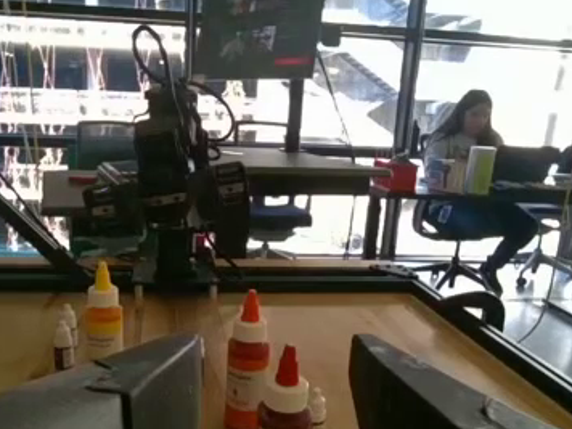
If I pad the canvas so the tall yellow bottle @ <103, 314> ends up centred, which side needs no padding, left or right?
right

With respect to the tall yellow bottle @ <103, 314>, does a leftward slide of the gripper in the camera image move it away from it or toward it?
toward it

